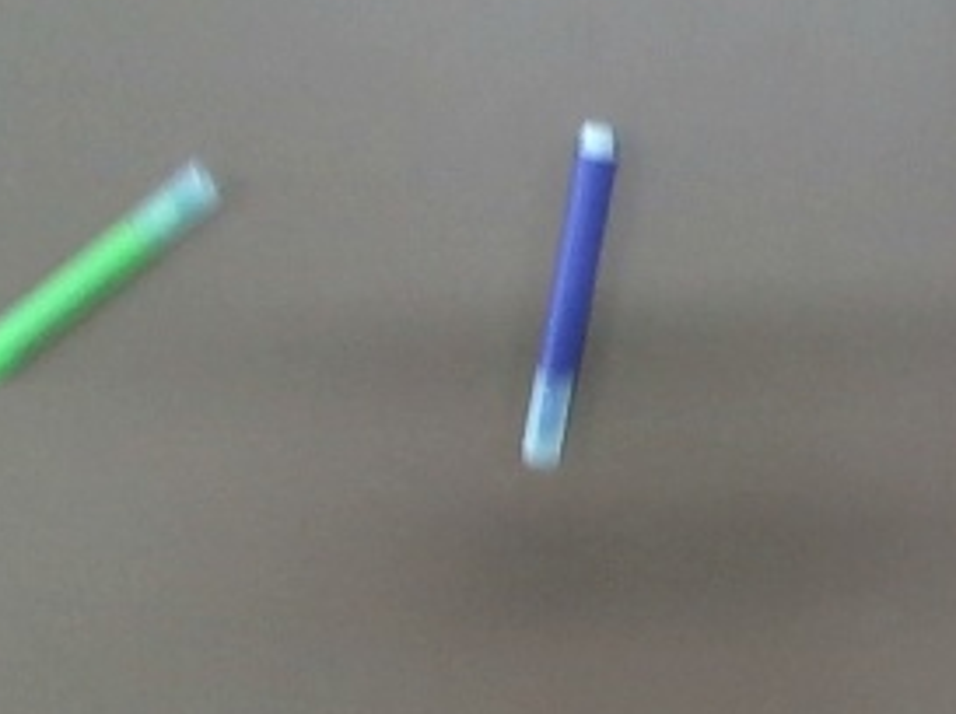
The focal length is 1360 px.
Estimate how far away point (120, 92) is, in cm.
52.4
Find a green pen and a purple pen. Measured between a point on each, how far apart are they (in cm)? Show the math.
Green pen: at (187, 197), depth ≈ 52.9 cm
Purple pen: at (593, 162), depth ≈ 51.8 cm
Difference in the image plane ≈ 16.0 cm
Depth difference = 52.9 - 51.8 = 1.1 cm
Distance = √(difference in the image plane² + depth difference²) = √(16.0² + 1.1²) = 16.0 cm
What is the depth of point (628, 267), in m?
0.532
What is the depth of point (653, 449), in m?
0.550
